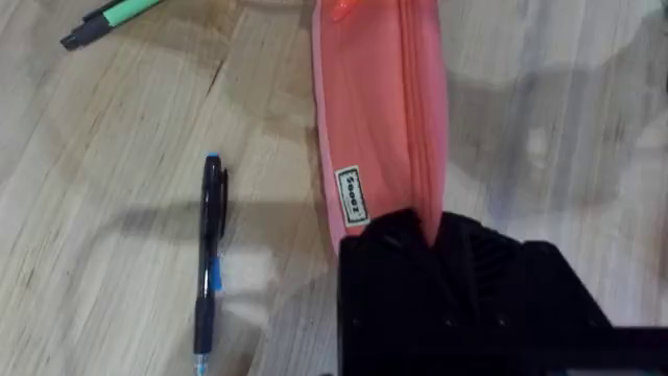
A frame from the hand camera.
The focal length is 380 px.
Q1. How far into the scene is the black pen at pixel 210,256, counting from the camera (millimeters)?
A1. 249 mm

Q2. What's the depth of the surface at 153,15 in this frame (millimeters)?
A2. 275 mm

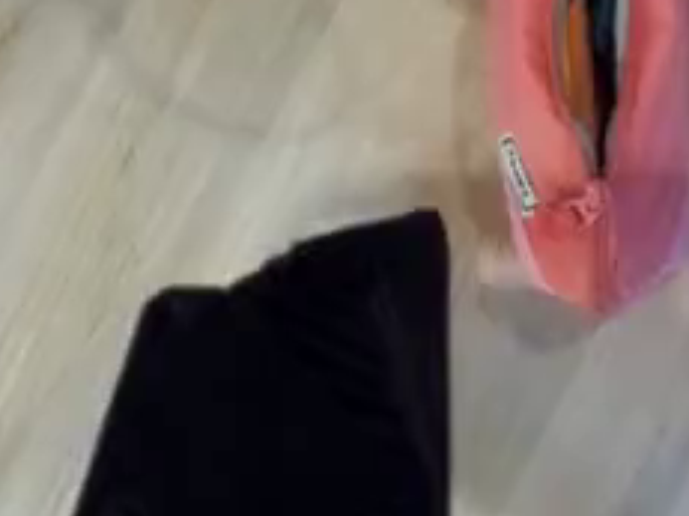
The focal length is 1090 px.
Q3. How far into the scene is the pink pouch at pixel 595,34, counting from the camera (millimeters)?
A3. 451 mm

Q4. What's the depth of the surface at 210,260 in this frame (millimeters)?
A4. 530 mm

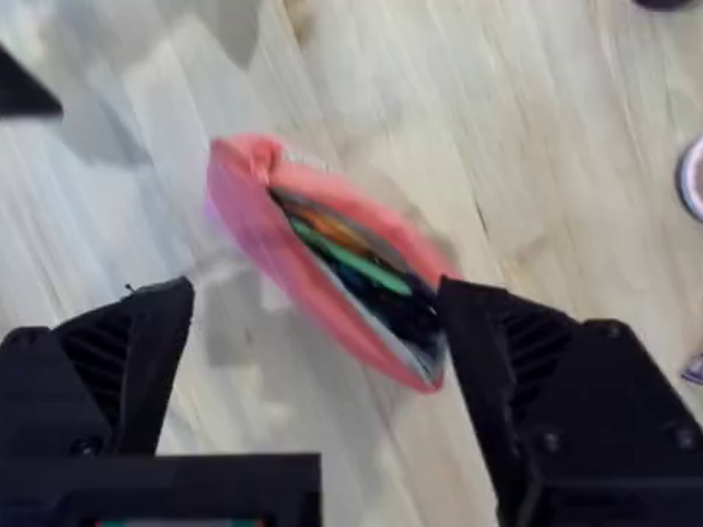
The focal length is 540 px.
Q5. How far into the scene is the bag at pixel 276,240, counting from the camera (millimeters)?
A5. 350 mm

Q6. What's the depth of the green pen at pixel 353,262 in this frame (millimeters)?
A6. 383 mm

